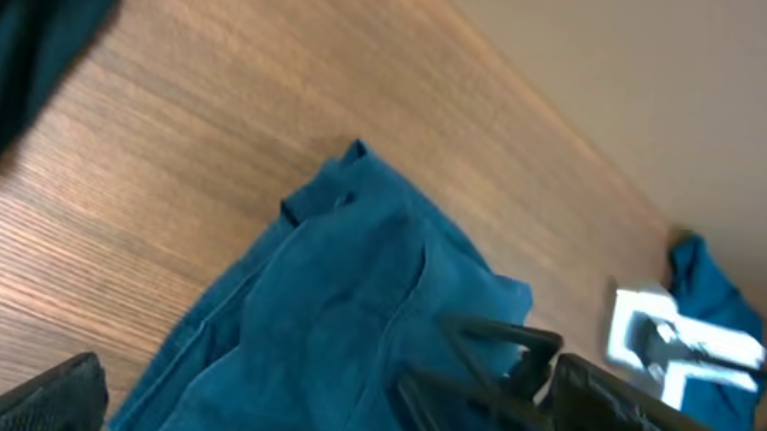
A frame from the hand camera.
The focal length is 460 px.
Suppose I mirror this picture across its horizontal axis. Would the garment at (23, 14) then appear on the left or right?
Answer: left
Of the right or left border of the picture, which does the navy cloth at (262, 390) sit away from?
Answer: right
